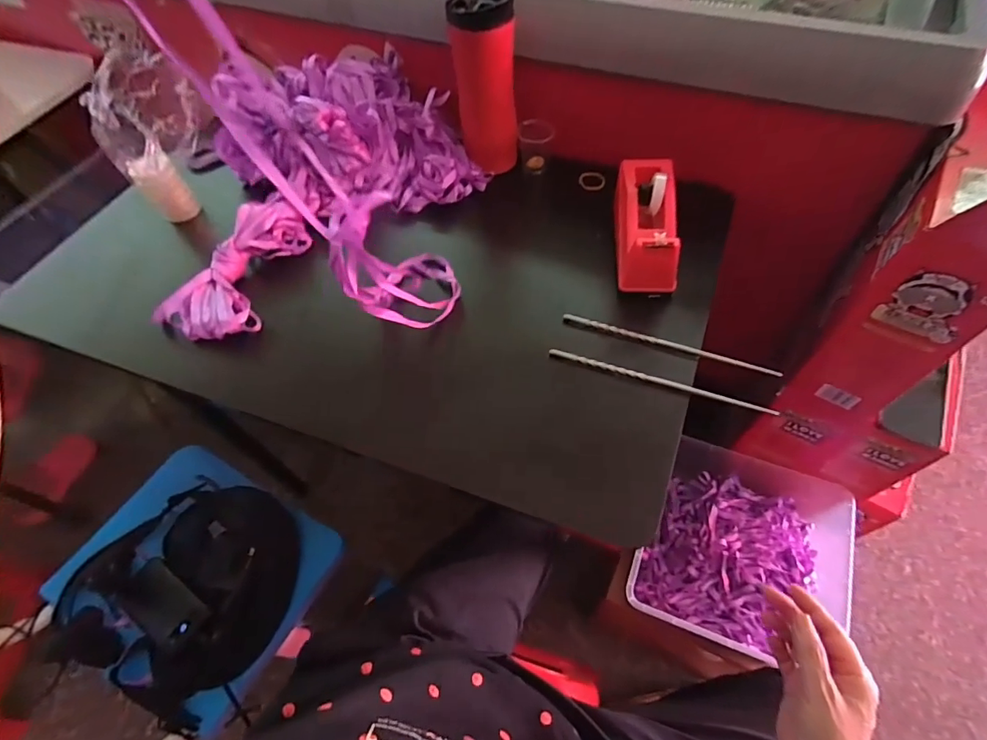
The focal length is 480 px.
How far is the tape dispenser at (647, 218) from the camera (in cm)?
53.6
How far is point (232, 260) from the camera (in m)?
0.533
